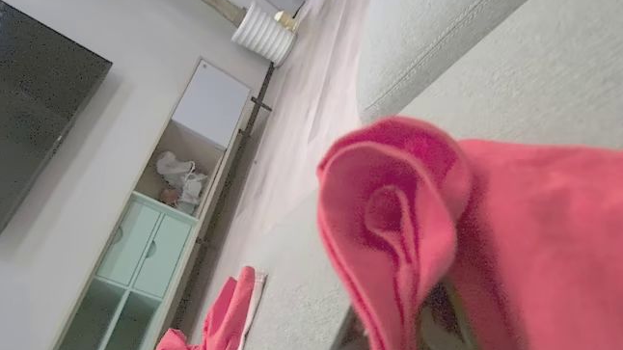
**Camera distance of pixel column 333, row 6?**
303.9 cm

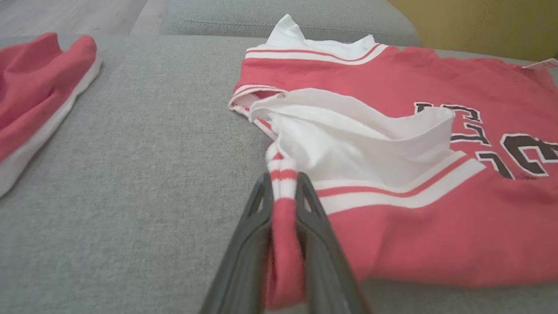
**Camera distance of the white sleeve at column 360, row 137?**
14.3 cm

